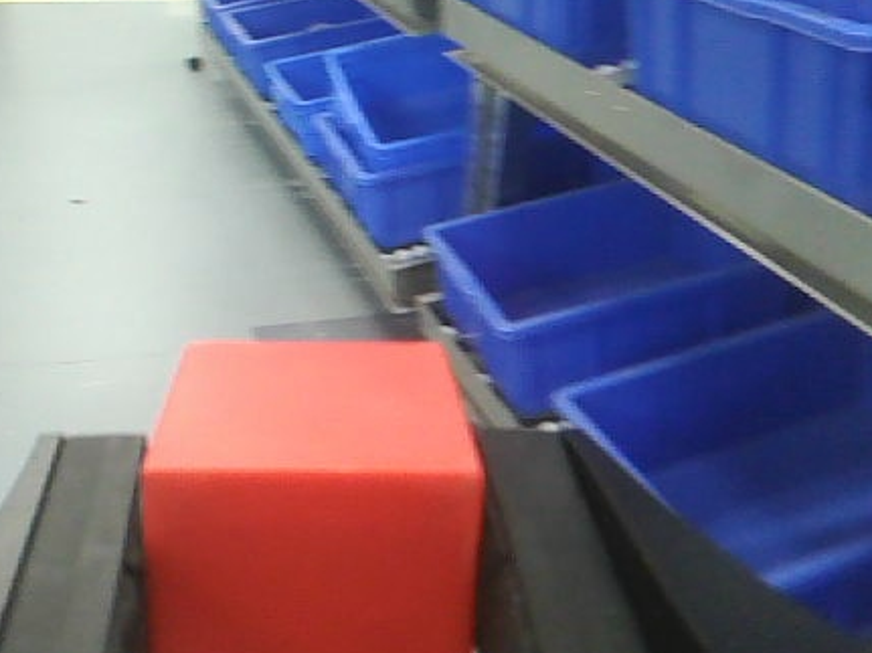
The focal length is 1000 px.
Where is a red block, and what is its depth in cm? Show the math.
Location: (316, 484)
Edge pixels: (146, 543), (478, 543)
Apparent span = 478 − 146 = 332 px
Physical span ≈ 3.4 cm
Depth = focal length × physical span ÷ apparent span = 1000 × 3.4 ÷ 332 = 10.2 cm
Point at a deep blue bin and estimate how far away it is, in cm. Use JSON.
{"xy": [798, 439], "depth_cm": 107.6}
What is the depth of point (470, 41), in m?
1.23
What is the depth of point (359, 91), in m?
2.13
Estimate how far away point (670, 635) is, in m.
0.08
